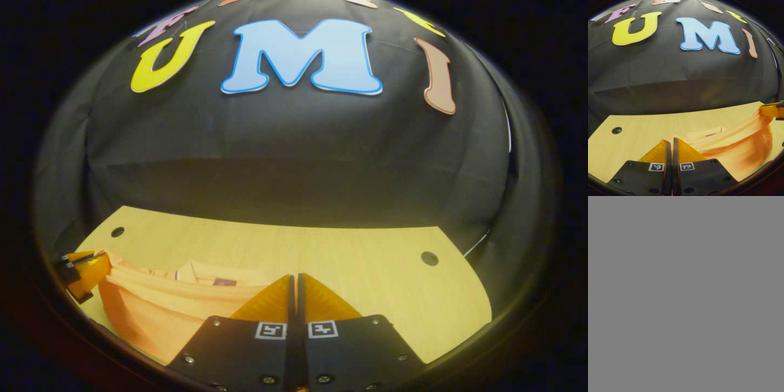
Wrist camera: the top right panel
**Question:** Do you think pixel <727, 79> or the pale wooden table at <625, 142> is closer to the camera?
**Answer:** The pale wooden table at <625, 142>

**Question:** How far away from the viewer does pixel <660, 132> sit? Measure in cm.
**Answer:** 28.8 cm

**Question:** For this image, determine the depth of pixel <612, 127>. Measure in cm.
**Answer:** 26.5 cm

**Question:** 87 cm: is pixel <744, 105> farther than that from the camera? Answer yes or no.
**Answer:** No

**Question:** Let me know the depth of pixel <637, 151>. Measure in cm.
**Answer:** 19.1 cm

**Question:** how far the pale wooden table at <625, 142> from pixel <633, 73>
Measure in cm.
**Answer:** 34.3 cm

